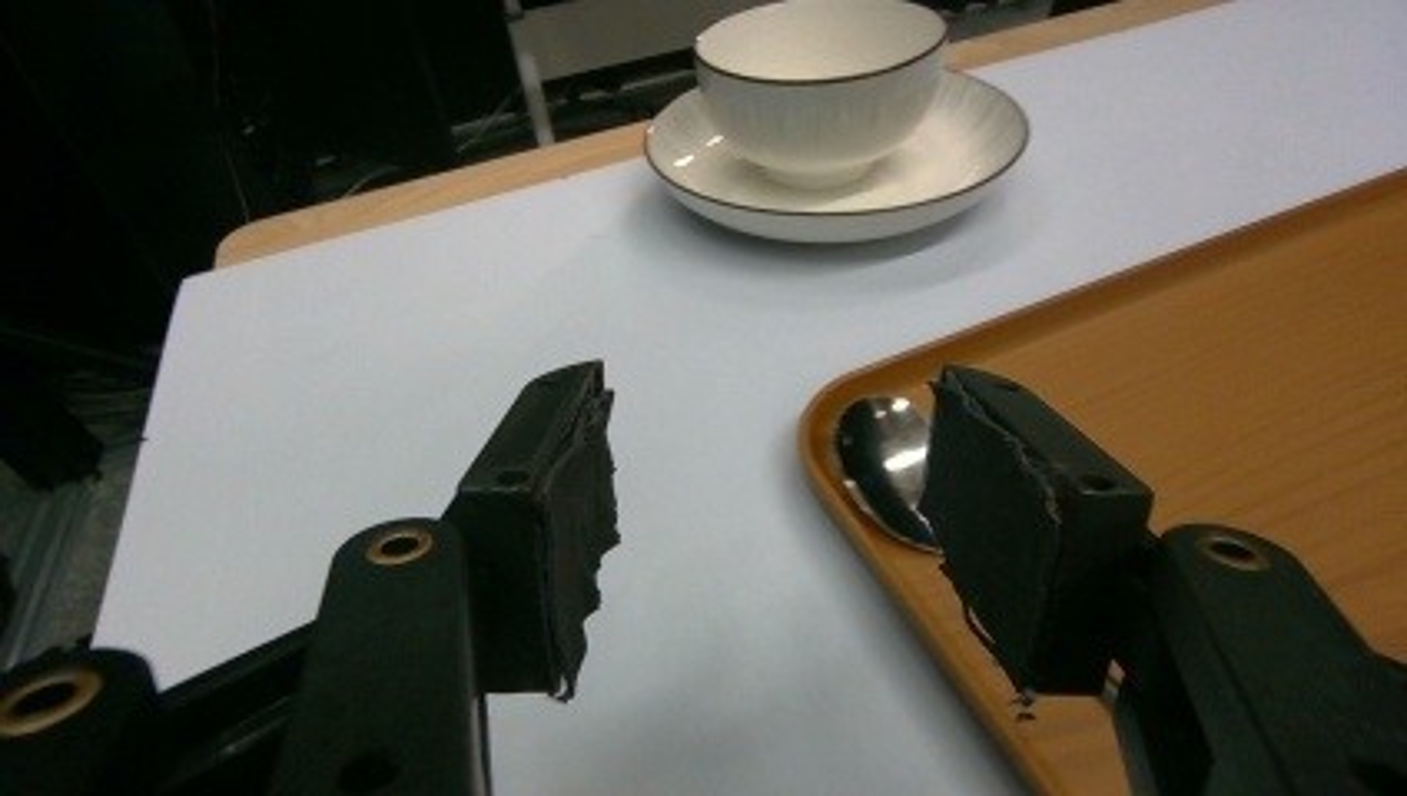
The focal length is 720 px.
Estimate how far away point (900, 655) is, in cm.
18.5
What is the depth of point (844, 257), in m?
0.323
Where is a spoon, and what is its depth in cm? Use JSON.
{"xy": [881, 432], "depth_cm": 22.1}
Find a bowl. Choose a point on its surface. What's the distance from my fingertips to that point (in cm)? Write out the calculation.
Where the fingertips would meet: at (765, 446), depth ≈ 11.4 cm
Bowl: at (798, 107), depth ≈ 29.6 cm
Ahead = object depth − fingertip depth = 29.6 − 11.4 = 18.2 cm
Right of the fingertips ≈ 2.9 cm
Down from the fingertips ≈ -12.7 cm
Distance = √(ahead² + right² + down²) = √(18.2² + 2.9² + (-12.7)²) = 22.4 cm
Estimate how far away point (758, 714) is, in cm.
17.7
